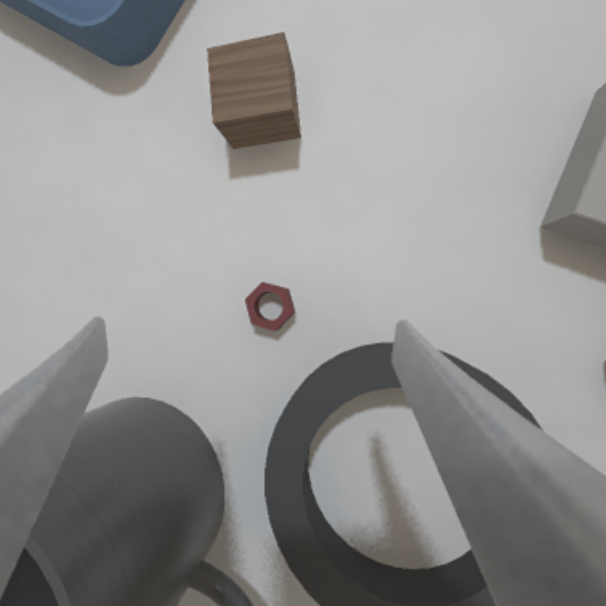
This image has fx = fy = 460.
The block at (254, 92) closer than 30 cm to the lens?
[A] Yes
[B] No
A
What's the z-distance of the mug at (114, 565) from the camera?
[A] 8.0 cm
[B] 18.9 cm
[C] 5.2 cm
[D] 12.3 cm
D
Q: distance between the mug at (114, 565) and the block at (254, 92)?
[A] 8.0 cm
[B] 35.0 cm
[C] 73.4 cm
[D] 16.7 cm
D
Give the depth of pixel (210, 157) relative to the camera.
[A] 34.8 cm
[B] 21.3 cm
B
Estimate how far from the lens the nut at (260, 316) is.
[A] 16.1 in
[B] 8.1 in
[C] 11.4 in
B
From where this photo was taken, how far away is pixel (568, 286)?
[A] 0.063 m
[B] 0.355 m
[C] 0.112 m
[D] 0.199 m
D
